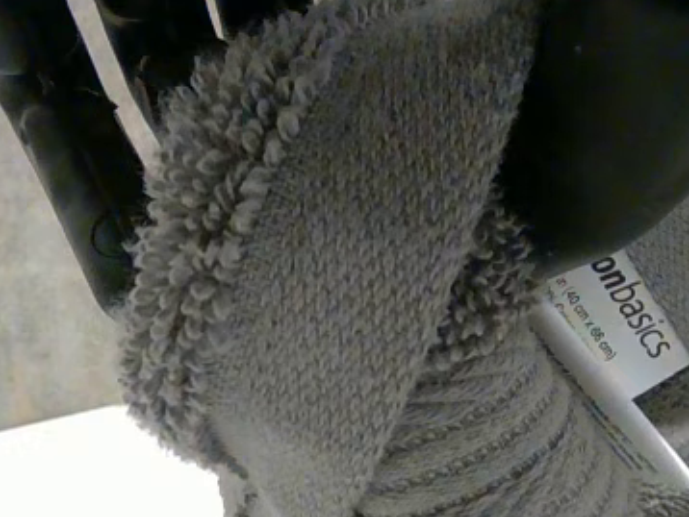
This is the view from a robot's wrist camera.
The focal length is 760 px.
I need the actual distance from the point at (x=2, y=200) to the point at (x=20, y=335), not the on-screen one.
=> Estimated: 11.4 cm.
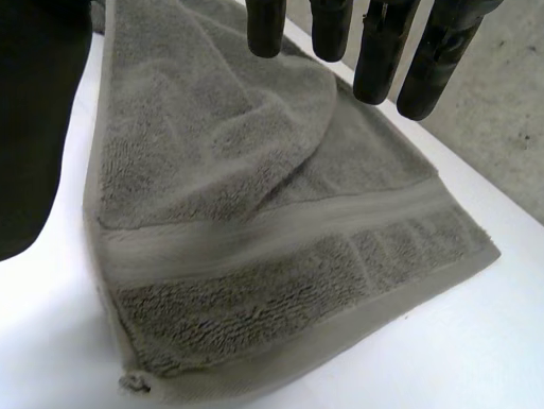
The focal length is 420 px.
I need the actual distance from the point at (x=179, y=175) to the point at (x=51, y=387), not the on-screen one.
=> Estimated: 13.8 cm.
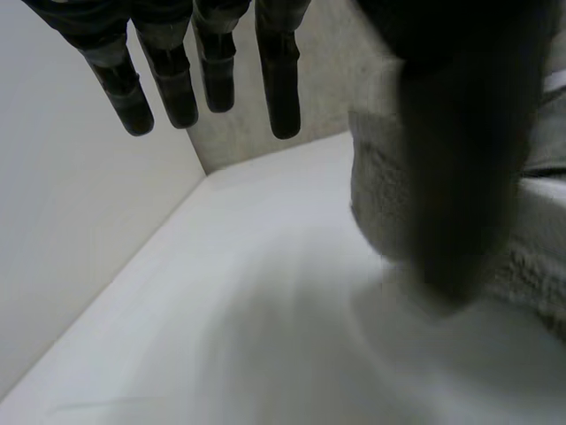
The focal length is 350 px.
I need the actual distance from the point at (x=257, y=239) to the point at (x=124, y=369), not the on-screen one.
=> Estimated: 17.3 cm.
